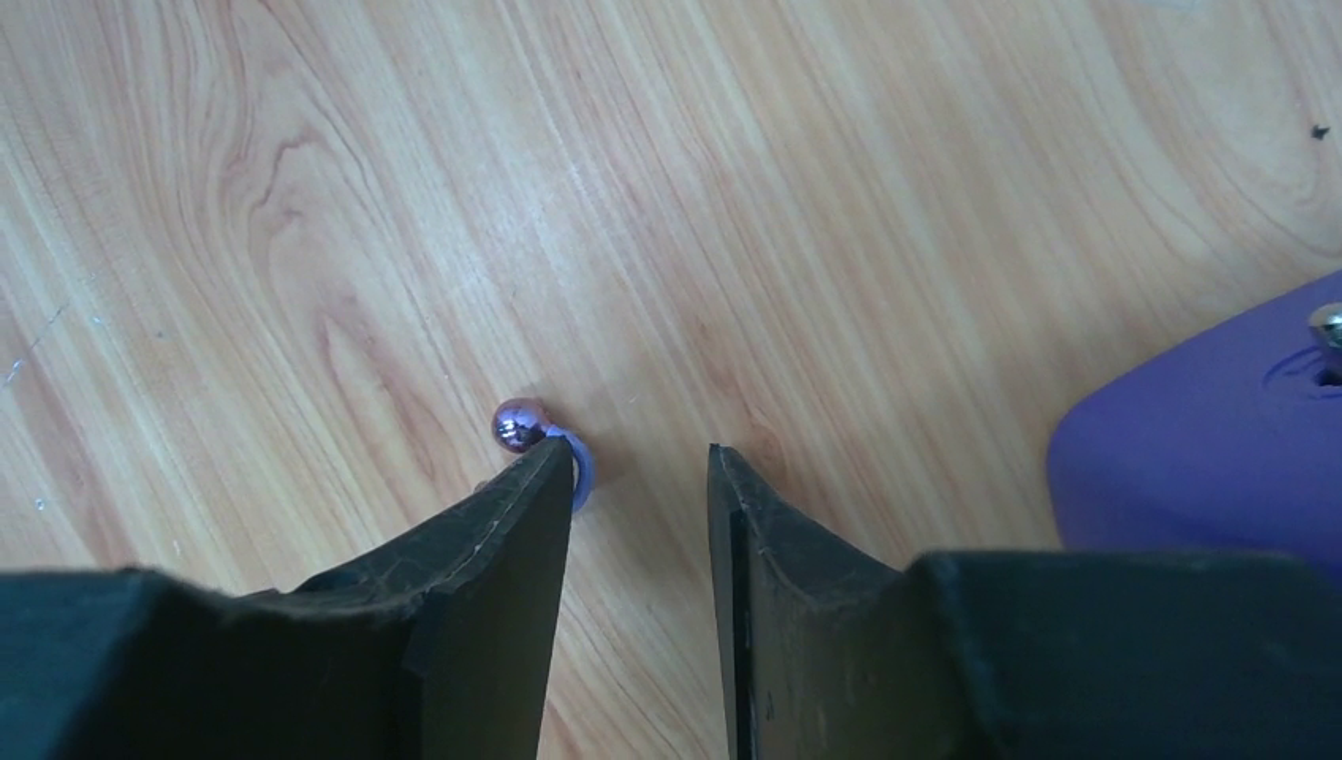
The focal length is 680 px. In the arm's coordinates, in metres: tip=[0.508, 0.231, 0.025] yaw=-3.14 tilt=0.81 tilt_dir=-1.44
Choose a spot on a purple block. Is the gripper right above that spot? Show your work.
Purple block: pixel (1195, 455)
Spot straight below the gripper: (642, 452)
Error right in the image ≈ 0.093 m
Error up in the image ≈ 0.008 m
Image right, in the arm's axes = (cos(yaw), sin(yaw)) = (cos(-3.14), sin(-3.14)) = (-1.000, -0.002)
Image up, in the arm's axes = (-sin(yaw), cos(yaw)) = (0.002, -1.000)
Move = error right × image right + error up × image up = 0.093 × (-1.000, -0.002) + 0.008 × (0.002, -1.000) = (-0.093, -0.008) m
Target = tip + move = (0.508, 0.231) + (-0.093, -0.008) = (0.415, 0.223) m
Length of the move = √((-0.093)² + (-0.008)²) = 0.093 m
Lined up (within 0.02 m)? 0.093 ≥ 0.02, so no
